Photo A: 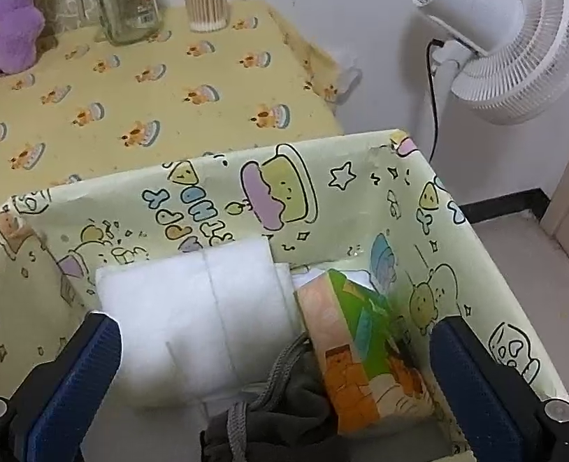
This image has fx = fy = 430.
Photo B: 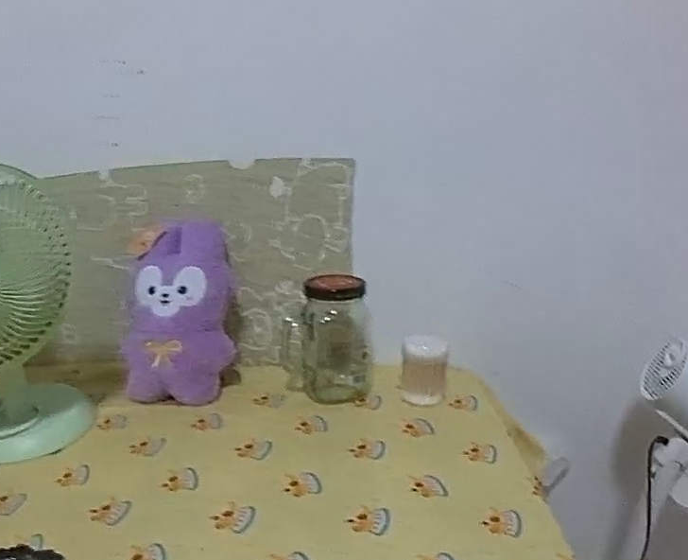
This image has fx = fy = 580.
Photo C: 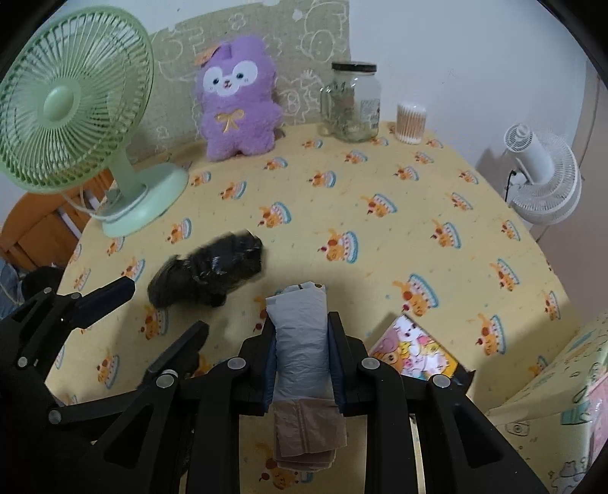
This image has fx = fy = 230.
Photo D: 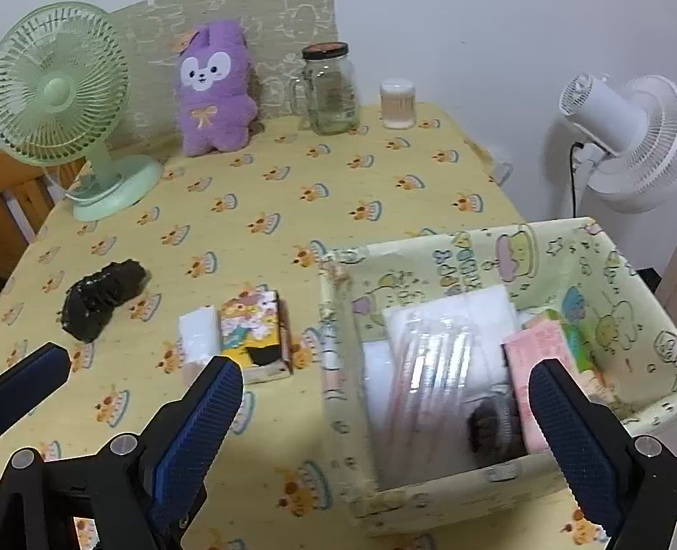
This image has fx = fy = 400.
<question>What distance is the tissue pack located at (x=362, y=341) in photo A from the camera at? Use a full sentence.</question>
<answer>From the look of it, the tissue pack located at (x=362, y=341) in photo A is 169 mm from the camera.</answer>
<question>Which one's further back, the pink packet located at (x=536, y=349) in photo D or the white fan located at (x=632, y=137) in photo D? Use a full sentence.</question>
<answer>When the pink packet located at (x=536, y=349) in photo D and the white fan located at (x=632, y=137) in photo D are compared by camera distance, the farther is the white fan.</answer>
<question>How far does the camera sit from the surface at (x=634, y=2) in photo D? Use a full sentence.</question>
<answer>The image puts the surface at (x=634, y=2) in photo D at a depth of 507 mm.</answer>
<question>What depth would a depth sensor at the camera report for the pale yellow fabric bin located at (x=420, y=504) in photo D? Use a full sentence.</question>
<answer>The estimated depth of the pale yellow fabric bin located at (x=420, y=504) in photo D from the camera is 133 mm.</answer>
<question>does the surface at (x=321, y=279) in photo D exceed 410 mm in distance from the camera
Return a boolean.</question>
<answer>False</answer>
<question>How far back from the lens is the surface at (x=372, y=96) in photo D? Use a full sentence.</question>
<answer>The camera sees the surface at (x=372, y=96) in photo D at a depth of 683 mm.</answer>
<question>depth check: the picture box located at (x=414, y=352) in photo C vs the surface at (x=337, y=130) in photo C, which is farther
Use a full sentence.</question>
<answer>Between the surface at (x=337, y=130) in photo C and the picture box located at (x=414, y=352) in photo C, the one that lies farther from the camera is the surface at (x=337, y=130) in photo C.</answer>
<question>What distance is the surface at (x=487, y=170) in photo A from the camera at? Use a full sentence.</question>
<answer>The image puts the surface at (x=487, y=170) in photo A at a depth of 1055 mm.</answer>
